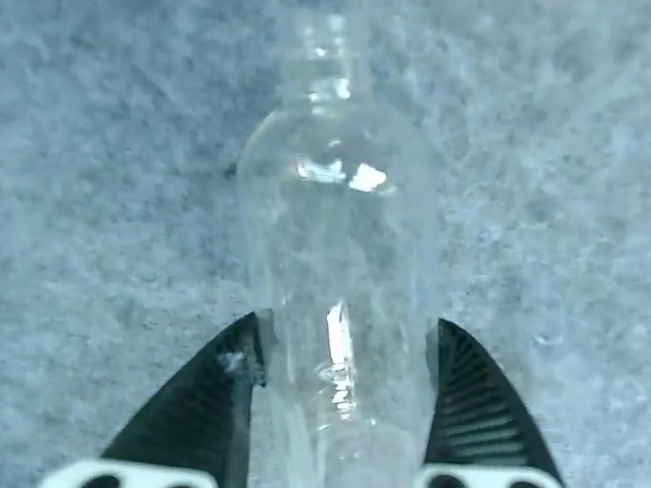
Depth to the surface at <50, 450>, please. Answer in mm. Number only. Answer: 164
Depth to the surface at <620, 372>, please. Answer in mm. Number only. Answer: 136
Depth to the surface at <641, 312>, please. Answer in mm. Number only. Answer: 127
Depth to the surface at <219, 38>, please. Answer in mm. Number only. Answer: 106
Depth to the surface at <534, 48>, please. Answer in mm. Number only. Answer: 102
